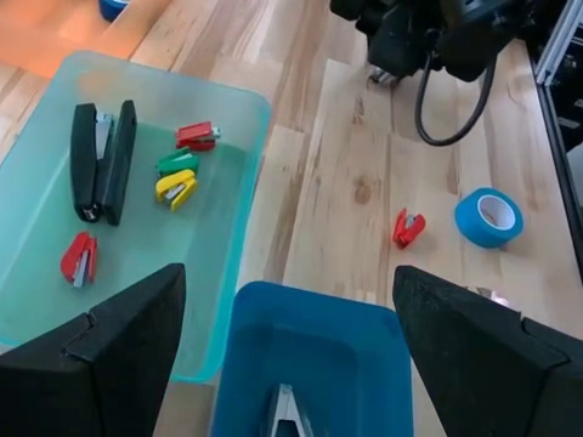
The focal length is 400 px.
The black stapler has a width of 5.0cm.
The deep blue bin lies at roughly 33.3cm from the camera.
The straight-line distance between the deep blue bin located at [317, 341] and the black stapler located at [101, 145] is 26.1cm.
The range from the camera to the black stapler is 36.0cm.
